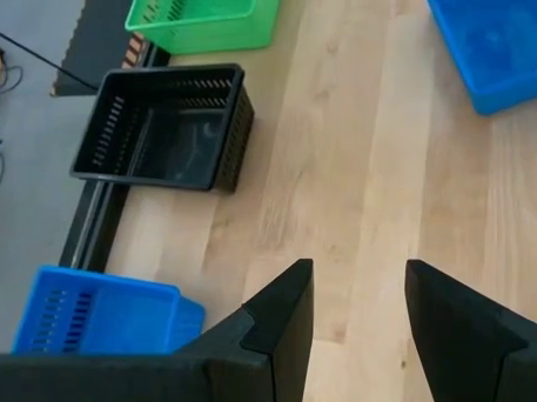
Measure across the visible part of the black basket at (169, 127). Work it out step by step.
True span ≈ 15.2 cm
Edges: (92, 117), (250, 130)
Span in pixels = sqrt((250 - 92)^2 + (130 - 117)^2) = 159 px
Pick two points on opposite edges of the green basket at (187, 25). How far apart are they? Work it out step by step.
True span ≈ 14.9 cm
Edges: (126, 27), (273, 27)
Span in pixels = 273 - 126 = 147 px
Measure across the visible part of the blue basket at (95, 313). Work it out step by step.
True span ≈ 14.7 cm
Edges: (26, 309), (203, 313)
Span in pixels = sqrt((203 - 26)^2 + (313 - 309)^2) = 177 px
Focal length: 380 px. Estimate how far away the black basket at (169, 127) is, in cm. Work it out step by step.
Depth = focal length * true span / span in pixels = 380 * 15.2 / 159 = 36.3 cm
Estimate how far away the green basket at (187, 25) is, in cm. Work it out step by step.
Depth = focal length * true span / span in pixels = 380 * 14.9 / 147 = 38.5 cm
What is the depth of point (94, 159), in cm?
35.6
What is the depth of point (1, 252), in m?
1.63
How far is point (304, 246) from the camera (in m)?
0.32
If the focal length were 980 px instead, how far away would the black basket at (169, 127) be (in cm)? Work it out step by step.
Depth = focal length * true span / span in pixels = 980 * 15.2 / 159 = 93.7 cm
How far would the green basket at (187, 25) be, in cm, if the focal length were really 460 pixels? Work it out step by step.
Depth = focal length * true span / span in pixels = 460 * 14.9 / 147 = 46.6 cm
